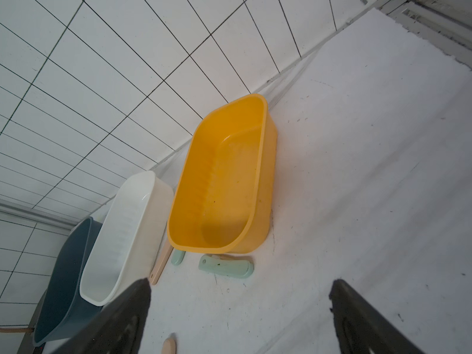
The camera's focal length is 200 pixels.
1. Report the distance the yellow box seen at (221, 210) lies ahead of the fingertips along the gripper's heading. Roughly is fine. Reply in plain English.
The approach depth from the fingertips to the yellow box seen at (221, 210) is about 22 centimetres.
